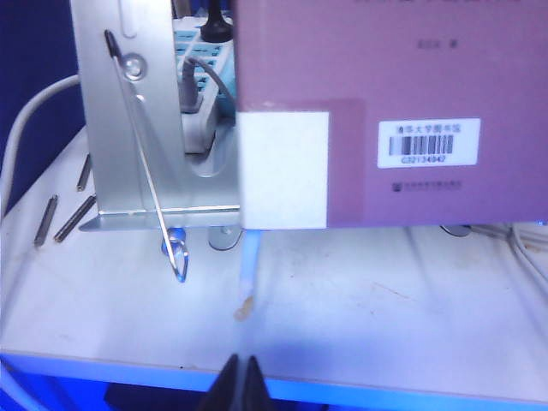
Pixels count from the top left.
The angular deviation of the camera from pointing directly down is 47 degrees.
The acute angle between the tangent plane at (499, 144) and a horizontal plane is 59 degrees.
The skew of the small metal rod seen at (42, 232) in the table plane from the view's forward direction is 8 degrees.
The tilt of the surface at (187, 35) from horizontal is 4 degrees.
